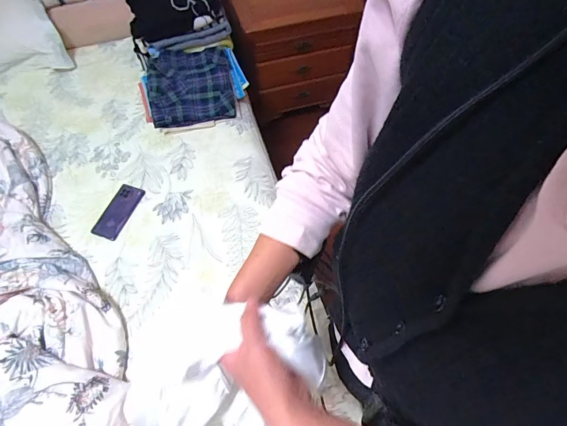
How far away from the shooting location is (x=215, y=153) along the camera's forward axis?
1.11 metres

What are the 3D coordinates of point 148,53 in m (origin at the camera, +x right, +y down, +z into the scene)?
(-0.494, -0.583, 1.260)

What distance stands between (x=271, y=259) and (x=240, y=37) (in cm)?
129.1

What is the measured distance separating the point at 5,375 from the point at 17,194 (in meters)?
0.55

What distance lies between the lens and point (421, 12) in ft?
0.68

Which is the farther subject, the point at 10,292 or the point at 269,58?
the point at 269,58

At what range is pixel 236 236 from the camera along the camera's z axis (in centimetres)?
94.9

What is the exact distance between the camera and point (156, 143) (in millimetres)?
1151

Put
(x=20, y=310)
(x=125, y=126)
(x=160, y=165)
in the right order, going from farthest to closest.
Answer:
(x=125, y=126)
(x=160, y=165)
(x=20, y=310)

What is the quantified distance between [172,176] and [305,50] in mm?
984

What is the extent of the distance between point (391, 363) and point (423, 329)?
6.7 centimetres

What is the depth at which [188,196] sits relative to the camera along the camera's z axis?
1.03 m

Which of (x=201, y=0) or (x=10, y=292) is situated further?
(x=201, y=0)

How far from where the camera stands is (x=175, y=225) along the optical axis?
3.234ft

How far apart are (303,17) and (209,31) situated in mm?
493

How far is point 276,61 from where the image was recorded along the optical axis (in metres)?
1.61

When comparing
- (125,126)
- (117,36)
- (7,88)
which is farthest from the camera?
(117,36)

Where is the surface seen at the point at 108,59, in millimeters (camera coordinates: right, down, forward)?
(-737, -646, 1449)

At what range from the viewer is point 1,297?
0.80m

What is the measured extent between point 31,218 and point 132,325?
1.429 ft

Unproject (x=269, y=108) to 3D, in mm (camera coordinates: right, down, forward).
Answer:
(-73, -550, 1812)

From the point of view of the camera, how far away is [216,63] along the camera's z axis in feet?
3.98

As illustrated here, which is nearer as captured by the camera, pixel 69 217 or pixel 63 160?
pixel 69 217
